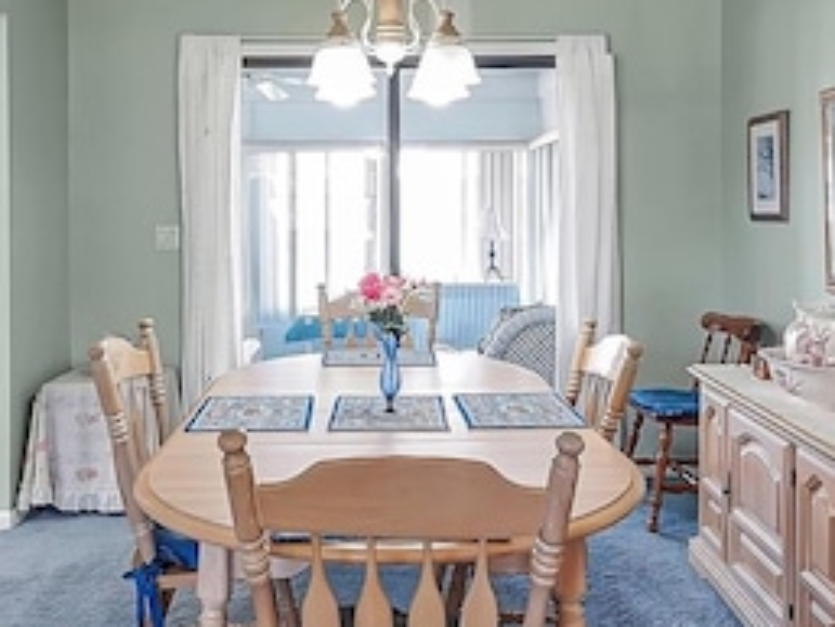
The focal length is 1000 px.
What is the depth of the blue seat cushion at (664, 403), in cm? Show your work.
Endpoints: (629, 402), (699, 402)
Actual size ≈ 30.2 cm
Apparent size = 699 - 629 = 70 px
Distance from the camera = focal length · actual size / apparent size = 1000 · 30.2 / 70 = 431.4 cm
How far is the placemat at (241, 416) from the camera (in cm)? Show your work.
Endpoints: (191, 414), (312, 414)
Actual size ≈ 31.6 cm
Apparent size = 312 - 191 = 121 px
Distance from the camera = focal length · actual size / apparent size = 1000 · 31.6 / 121 = 261.2 cm
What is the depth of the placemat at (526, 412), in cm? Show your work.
Endpoints: (458, 410), (575, 411)
Actual size ≈ 30.5 cm
Apparent size = √((575 - 458)² + (411 - 410)²) = 117 px
Distance from the camera = focal length · actual size / apparent size = 1000 · 30.5 / 117 = 260.7 cm
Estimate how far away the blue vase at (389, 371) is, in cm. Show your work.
Endpoints: (389, 328), (390, 413)
Actual size ≈ 22.7 cm
Apparent size = √((390 - 389)² + (413 - 328)²) = 85 px
Distance from the camera = focal length · actual size / apparent size = 1000 · 22.7 / 85 = 267.1 cm
